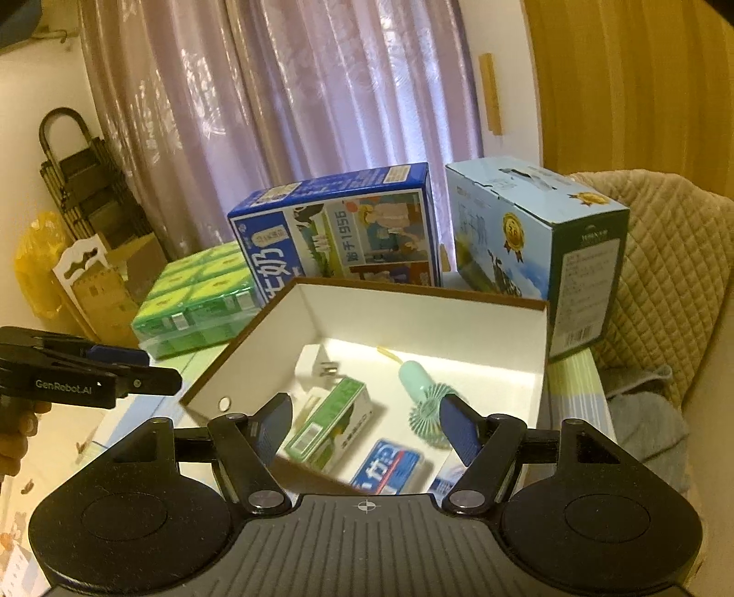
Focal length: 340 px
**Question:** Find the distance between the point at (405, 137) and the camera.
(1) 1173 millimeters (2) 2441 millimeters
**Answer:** (1) 1173 millimeters

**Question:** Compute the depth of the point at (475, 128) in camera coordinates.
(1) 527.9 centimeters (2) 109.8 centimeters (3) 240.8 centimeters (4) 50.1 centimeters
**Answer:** (2) 109.8 centimeters

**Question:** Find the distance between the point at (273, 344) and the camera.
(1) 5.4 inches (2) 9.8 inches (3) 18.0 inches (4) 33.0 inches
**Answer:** (3) 18.0 inches

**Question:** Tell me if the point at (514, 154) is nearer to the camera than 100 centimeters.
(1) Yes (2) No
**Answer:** (1) Yes

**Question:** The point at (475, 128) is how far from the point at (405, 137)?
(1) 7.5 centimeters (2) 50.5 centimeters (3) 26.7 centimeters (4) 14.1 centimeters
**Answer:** (3) 26.7 centimeters

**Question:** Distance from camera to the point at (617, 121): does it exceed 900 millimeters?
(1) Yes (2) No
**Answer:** (2) No

